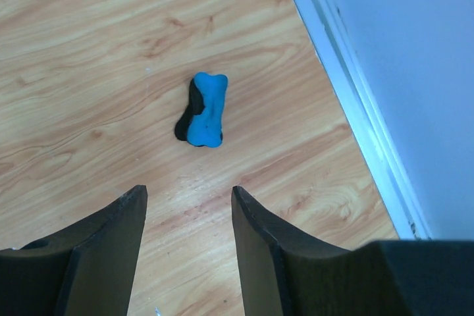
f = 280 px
**Question:** Is the pale metal rail at x=358, y=125 leftward or rightward of the gripper?
Options: left | right
**Answer:** right

**Question:** Quick one: is the black underside at x=184, y=126 leftward of the tool tip?
Options: Yes | No
**Answer:** Yes

**Question:** Give the depth of the pale metal rail at x=358, y=125 relative to the camera.
Options: 13.7 inches | 26.6 inches | 3.6 inches | 7.1 inches
**Answer:** 13.7 inches

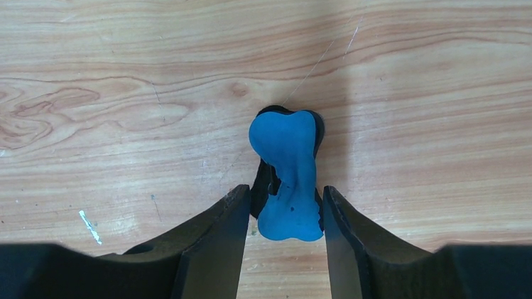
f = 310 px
**Question:** Give the depth of the blue eraser at x=288, y=162 relative to the camera.
Options: 5.9 inches | 13.0 inches
**Answer:** 5.9 inches

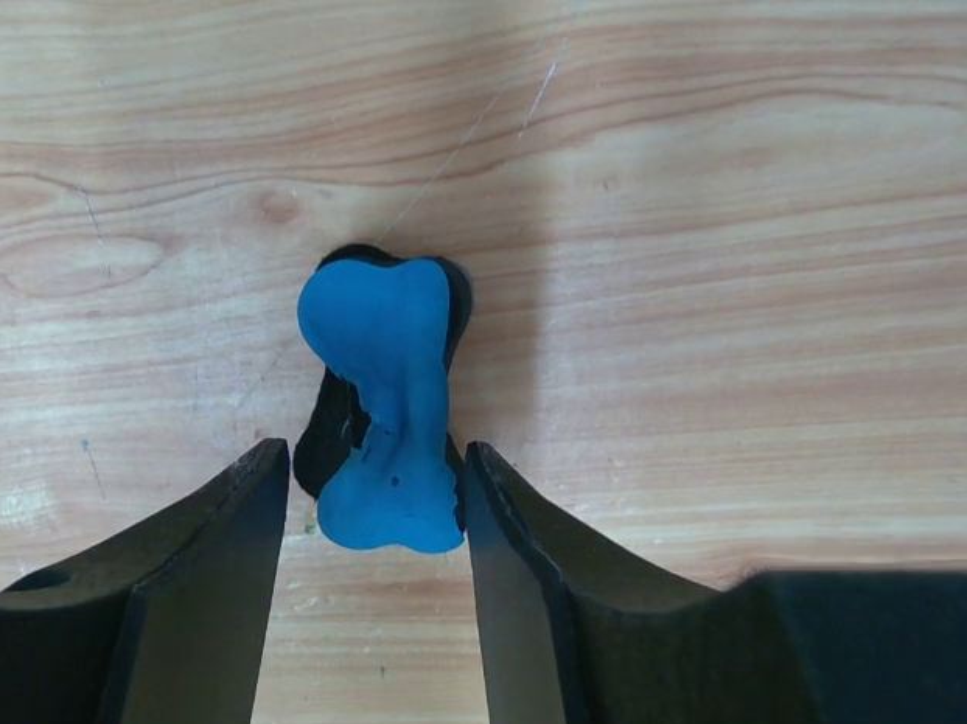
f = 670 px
**Question:** Give the depth of the eraser at x=380, y=358 relative to the camera.
Options: 11.9 inches | 2.7 inches | 5.7 inches | 25.1 inches
**Answer:** 5.7 inches

